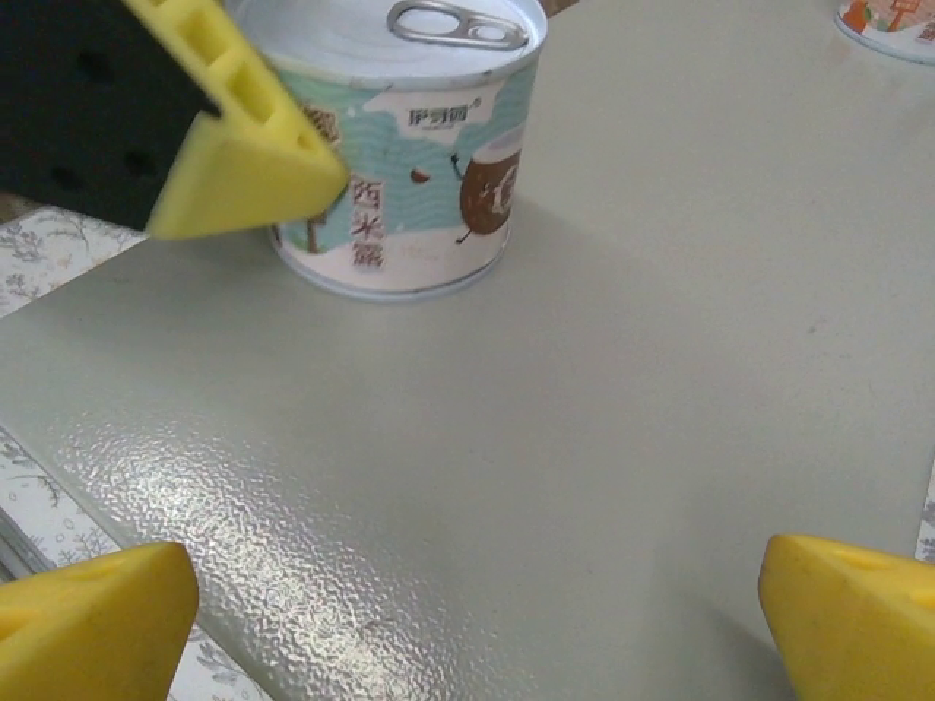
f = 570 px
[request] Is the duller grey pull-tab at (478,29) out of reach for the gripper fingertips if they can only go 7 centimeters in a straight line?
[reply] Yes
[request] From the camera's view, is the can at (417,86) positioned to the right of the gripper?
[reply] No
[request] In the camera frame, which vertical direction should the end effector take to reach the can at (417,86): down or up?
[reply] Up
